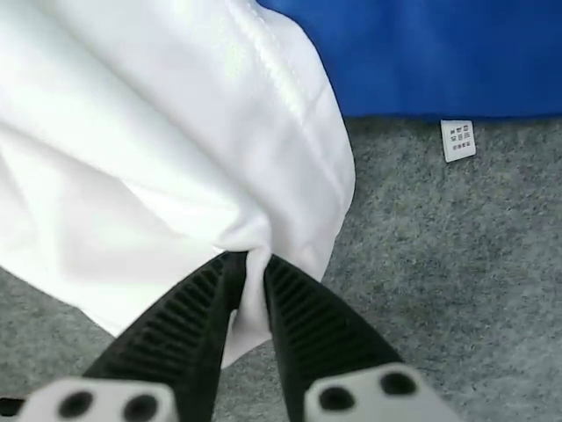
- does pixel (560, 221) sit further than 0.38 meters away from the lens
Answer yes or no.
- No
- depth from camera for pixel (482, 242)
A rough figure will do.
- 0.20 meters
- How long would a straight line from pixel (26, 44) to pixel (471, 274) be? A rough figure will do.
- 0.21 meters
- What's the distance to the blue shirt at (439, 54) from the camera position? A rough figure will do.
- 0.15 meters
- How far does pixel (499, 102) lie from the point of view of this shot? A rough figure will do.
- 0.16 meters
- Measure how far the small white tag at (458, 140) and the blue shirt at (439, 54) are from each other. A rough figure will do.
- 0.04 meters
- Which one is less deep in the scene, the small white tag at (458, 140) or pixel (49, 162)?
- Pixel (49, 162)
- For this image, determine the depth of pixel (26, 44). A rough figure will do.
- 0.13 meters
